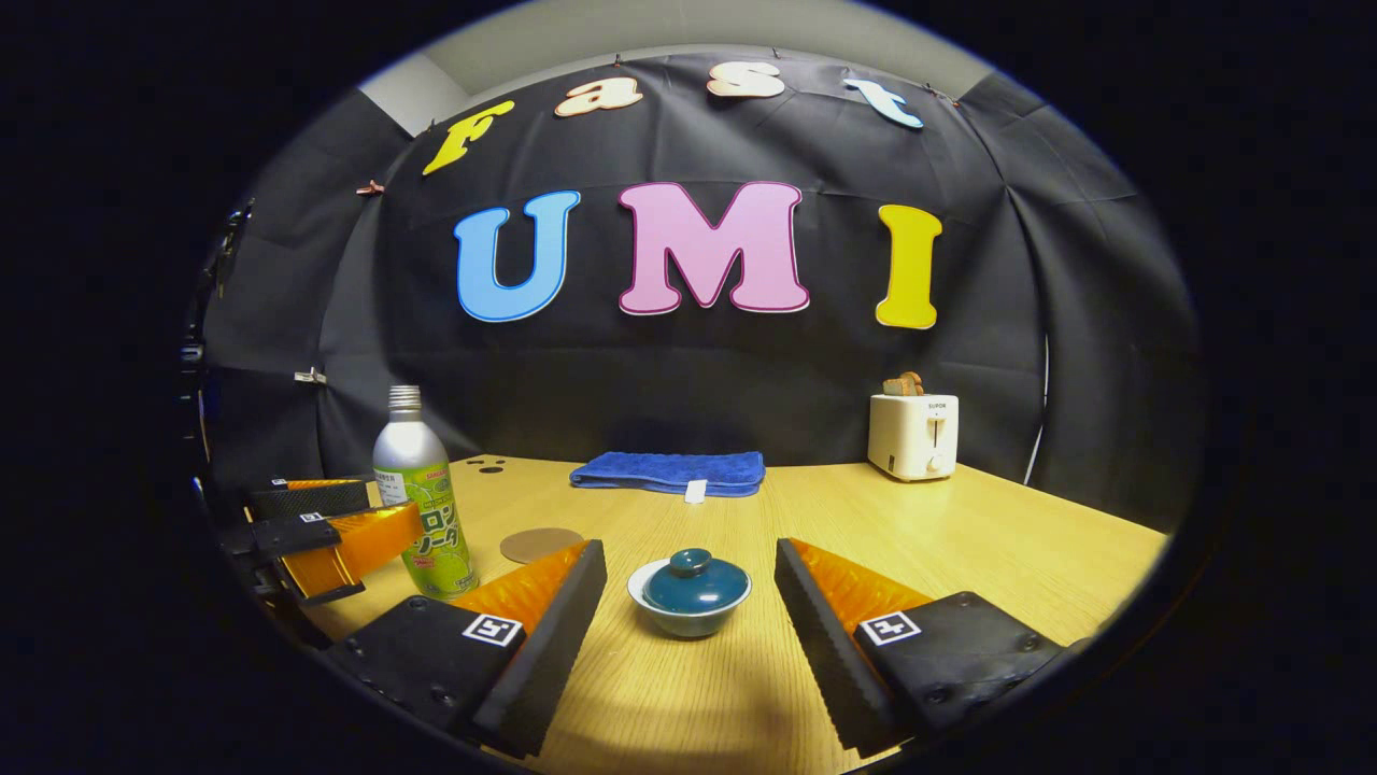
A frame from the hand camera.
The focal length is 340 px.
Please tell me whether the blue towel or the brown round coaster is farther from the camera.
The blue towel
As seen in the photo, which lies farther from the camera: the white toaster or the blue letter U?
The blue letter U
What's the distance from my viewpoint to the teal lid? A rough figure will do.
About 0.18 meters
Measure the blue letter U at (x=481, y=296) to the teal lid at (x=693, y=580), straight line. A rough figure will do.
About 0.76 meters
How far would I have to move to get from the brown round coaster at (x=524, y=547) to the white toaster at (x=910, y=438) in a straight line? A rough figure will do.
About 0.61 meters
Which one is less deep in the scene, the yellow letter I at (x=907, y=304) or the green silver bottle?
The green silver bottle
